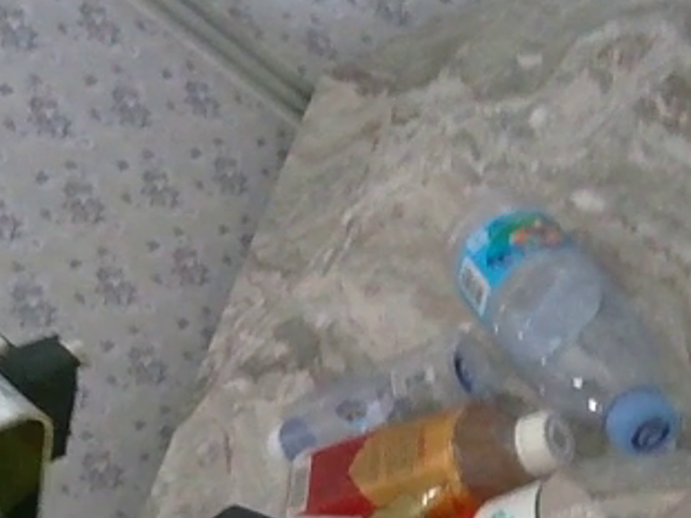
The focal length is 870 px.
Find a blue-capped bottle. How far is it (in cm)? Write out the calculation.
Location: (541, 296)
Opposite edges: (518, 370), (616, 289)
Size in the image = √((616 − 518)² + (370 − 289)²) = 127 px
True size ≈ 6.5 cm
Depth = focal length × true size / size in the image = 870 × 6.5 / 127 = 44.5 cm
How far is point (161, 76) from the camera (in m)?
0.911
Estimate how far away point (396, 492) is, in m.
0.475
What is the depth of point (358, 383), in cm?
56.2
